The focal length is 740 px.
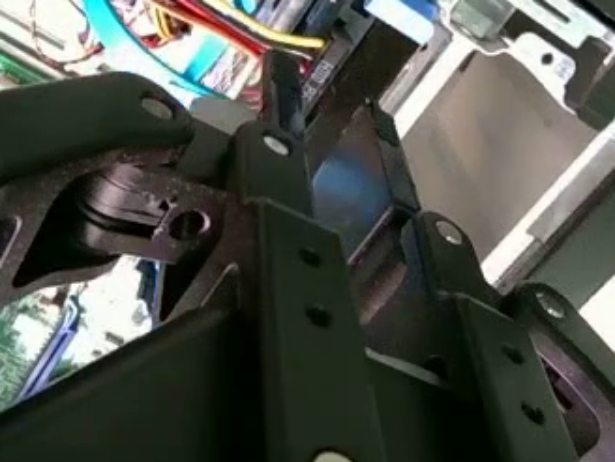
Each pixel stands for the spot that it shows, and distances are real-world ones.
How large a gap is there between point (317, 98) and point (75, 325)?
0.837 feet

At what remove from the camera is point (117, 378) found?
7.5 centimetres

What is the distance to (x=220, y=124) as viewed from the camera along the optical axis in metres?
0.130

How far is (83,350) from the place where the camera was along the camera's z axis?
40.2 centimetres

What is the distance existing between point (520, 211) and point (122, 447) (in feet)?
0.540

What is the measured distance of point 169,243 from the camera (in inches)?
4.62

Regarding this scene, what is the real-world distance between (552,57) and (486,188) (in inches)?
3.14

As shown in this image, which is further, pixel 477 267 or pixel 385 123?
pixel 385 123

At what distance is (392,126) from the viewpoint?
0.526 ft

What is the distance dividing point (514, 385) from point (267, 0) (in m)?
0.163

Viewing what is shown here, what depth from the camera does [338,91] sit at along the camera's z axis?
0.187 metres

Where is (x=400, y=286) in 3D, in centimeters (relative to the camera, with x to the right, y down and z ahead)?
(1.5, 0.9, 12.4)

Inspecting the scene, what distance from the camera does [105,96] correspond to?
0.345 feet

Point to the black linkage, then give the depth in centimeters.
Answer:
(295, 288), 8.8 centimeters

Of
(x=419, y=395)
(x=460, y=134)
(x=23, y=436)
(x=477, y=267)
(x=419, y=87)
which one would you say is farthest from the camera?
(x=460, y=134)

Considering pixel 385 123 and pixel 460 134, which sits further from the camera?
pixel 460 134

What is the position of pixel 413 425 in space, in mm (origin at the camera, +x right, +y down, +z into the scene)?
(12, 22, 89)

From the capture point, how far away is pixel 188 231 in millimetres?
118
